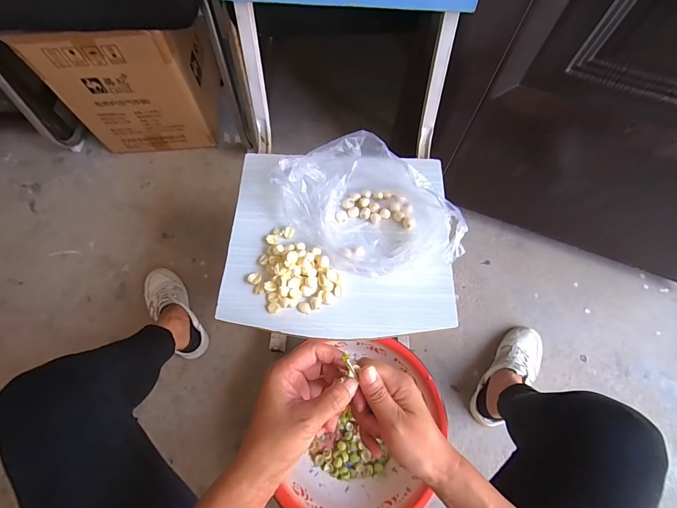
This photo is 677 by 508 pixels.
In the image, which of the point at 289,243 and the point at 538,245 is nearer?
the point at 289,243

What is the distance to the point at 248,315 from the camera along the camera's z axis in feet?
1.503

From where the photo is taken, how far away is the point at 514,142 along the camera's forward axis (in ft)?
2.174

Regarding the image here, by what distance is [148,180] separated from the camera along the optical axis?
971 mm

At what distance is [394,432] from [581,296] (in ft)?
2.501

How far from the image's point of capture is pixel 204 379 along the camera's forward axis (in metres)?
0.766

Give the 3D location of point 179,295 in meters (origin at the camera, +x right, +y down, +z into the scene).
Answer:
(-0.364, 0.095, 0.767)

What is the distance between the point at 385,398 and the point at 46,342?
90.0 cm

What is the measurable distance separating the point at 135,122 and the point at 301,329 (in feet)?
2.596

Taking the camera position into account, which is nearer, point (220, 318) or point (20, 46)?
point (220, 318)

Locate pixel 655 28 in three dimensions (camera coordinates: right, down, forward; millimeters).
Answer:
(404, -287, 428)

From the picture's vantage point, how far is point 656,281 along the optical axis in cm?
81.1

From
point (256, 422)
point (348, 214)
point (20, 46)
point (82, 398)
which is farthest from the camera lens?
point (20, 46)

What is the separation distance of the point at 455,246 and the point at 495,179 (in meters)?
0.396

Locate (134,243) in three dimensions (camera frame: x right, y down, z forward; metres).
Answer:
(-0.539, -0.027, 0.886)

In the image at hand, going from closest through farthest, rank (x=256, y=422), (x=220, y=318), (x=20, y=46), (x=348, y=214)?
1. (x=256, y=422)
2. (x=220, y=318)
3. (x=348, y=214)
4. (x=20, y=46)

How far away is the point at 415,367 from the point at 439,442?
39.1 centimetres

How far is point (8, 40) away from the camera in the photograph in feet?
2.231

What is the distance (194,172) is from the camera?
0.968m

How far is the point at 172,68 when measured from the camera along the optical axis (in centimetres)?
76.6

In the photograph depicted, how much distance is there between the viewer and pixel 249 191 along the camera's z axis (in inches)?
21.04

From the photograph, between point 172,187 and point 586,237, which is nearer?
point 586,237

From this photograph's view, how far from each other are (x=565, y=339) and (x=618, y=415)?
20.56 inches
